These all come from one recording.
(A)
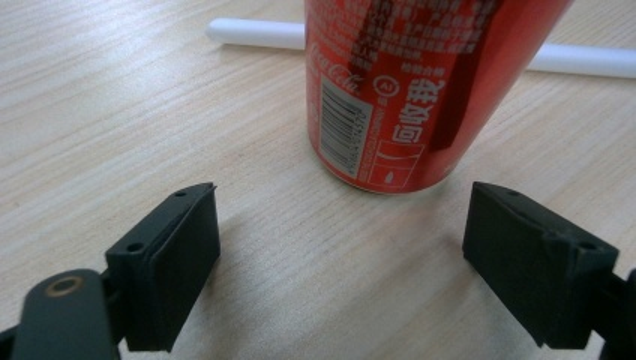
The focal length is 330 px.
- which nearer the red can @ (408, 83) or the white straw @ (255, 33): The red can.
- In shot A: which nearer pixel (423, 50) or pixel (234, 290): Pixel (423, 50).
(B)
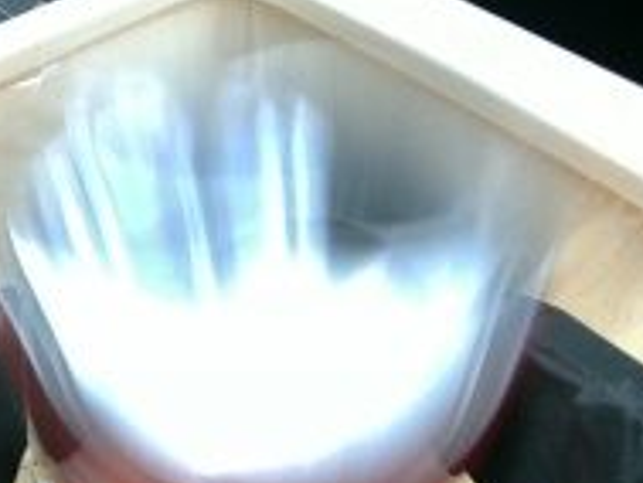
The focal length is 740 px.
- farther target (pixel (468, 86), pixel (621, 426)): Pixel (468, 86).
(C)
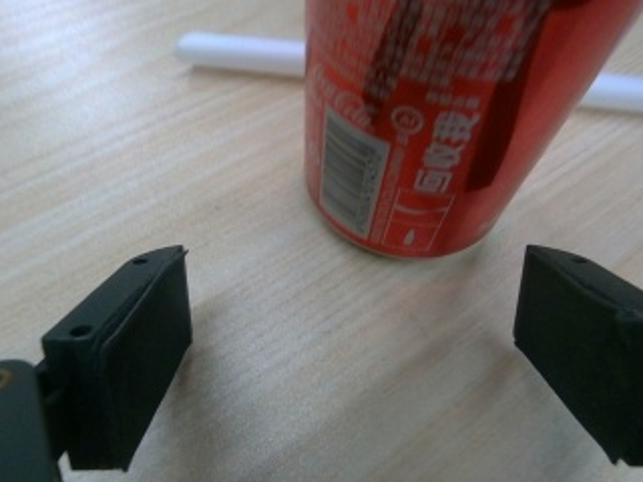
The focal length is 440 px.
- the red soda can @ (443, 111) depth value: 7.4 cm.
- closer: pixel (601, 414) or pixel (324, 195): Pixel (601, 414).
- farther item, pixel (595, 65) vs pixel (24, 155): Pixel (24, 155).
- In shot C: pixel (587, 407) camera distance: 7.3 cm.
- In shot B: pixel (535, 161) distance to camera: 19.3 cm.
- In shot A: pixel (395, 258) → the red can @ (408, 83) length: 5.7 cm.
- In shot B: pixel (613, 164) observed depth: 18.3 cm.
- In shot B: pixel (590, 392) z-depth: 7.7 cm.
